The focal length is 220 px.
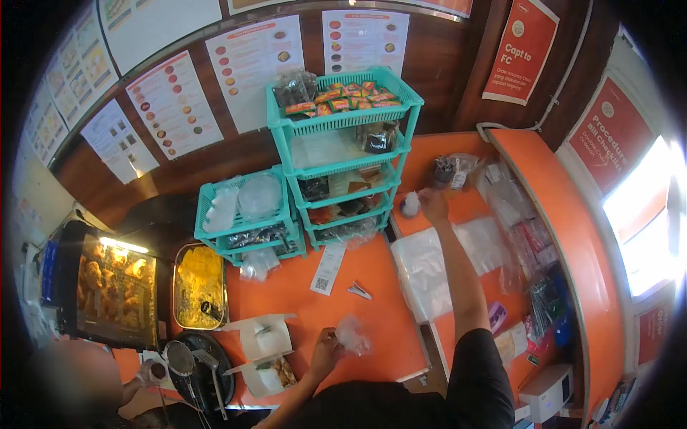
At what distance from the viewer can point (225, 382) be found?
55.0 cm

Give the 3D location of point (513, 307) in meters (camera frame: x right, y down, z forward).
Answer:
(0.654, 0.338, 0.637)

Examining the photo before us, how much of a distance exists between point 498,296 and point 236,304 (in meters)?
1.023

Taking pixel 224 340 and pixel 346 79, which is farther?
pixel 224 340

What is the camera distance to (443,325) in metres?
0.638

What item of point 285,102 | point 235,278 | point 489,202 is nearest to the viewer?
point 285,102

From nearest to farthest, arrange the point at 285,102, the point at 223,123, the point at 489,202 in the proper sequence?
1. the point at 285,102
2. the point at 223,123
3. the point at 489,202

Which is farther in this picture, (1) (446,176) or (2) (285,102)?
(1) (446,176)

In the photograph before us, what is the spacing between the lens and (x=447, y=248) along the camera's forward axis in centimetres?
50.7

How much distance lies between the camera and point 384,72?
0.452 meters

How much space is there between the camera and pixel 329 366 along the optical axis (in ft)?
1.575

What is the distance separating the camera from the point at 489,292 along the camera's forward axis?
0.672 m

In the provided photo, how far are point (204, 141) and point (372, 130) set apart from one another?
477mm

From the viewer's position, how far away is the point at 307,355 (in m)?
0.669

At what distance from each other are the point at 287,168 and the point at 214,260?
615mm

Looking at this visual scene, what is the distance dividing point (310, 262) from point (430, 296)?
0.470 m

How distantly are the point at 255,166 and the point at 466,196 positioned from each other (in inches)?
35.37

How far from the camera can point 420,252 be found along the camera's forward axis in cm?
76.2

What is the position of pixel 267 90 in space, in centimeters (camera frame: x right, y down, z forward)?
(-17.8, -29.4, 40.5)

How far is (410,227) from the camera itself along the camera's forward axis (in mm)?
813

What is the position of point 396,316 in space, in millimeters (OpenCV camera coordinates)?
(182, 350, 754)

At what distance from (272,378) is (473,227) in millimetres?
950
